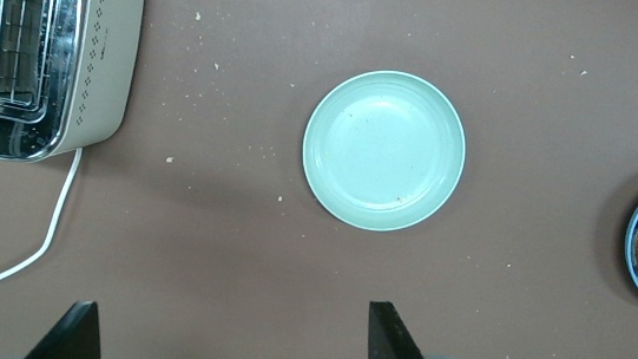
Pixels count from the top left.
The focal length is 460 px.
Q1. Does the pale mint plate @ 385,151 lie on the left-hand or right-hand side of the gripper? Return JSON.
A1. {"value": "right"}

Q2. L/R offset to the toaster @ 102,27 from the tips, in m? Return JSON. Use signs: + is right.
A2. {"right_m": -0.148}

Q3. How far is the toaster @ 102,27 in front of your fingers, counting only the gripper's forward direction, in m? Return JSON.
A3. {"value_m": 0.291}

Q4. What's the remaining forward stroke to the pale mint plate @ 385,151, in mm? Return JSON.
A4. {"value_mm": 413}

